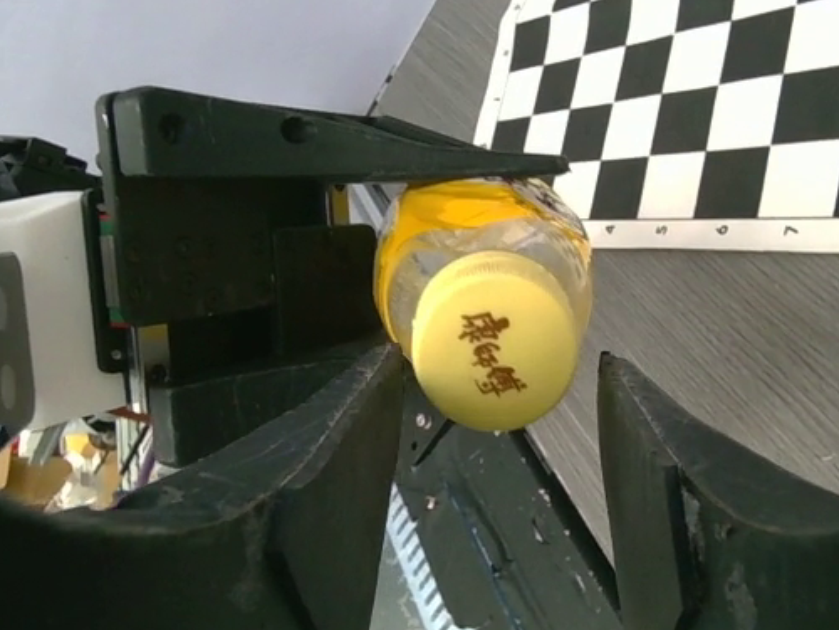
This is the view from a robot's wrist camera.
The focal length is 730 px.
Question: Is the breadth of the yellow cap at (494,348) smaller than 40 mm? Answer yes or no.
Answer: yes

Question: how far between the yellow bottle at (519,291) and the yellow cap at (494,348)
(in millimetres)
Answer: The straight-line distance between the yellow bottle at (519,291) and the yellow cap at (494,348) is 11 mm.

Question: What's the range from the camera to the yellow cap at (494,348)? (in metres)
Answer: From the viewpoint of this photo, the yellow cap at (494,348) is 0.126 m away.

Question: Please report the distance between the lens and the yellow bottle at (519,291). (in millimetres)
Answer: The z-distance from the camera to the yellow bottle at (519,291) is 124 mm.

